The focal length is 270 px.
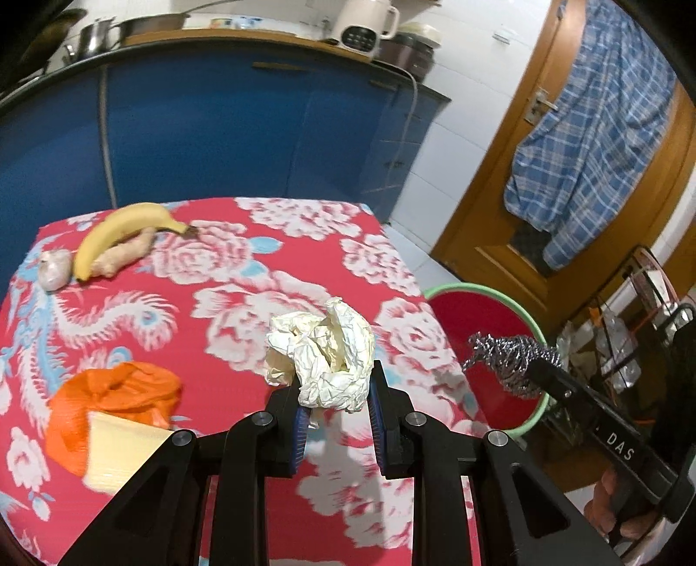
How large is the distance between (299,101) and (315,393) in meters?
0.665

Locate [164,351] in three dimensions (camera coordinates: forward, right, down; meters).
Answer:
(0.185, -0.148, 0.045)

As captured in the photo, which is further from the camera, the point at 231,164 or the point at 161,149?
the point at 231,164

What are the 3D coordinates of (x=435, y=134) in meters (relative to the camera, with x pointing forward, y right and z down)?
(1.041, 0.441, -0.769)

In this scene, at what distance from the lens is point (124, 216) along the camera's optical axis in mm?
228

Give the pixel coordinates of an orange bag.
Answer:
(112, 401)

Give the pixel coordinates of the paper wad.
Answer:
[323,359]

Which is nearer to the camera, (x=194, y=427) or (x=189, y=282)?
(x=194, y=427)

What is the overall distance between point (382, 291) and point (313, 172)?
0.593 metres

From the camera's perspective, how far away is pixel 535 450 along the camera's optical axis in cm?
64.9

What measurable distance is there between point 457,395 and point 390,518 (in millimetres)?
133

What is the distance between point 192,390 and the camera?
0.173 metres

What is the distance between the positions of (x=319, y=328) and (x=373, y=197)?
3.695ft

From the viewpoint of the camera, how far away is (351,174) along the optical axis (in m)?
0.891

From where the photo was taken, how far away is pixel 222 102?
0.386 m

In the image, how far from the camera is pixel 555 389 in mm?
129

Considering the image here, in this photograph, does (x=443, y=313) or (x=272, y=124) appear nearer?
(x=443, y=313)

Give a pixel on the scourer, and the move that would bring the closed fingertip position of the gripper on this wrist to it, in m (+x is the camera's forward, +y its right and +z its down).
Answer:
(509, 362), offset (0.038, 0.125, 0.013)

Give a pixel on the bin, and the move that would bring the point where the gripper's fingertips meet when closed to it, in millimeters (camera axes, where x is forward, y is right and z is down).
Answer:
(461, 290), offset (261, 187, -46)

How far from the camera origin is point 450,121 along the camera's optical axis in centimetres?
96.2

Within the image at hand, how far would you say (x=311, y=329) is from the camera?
11.4cm

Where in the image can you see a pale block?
(117, 453)
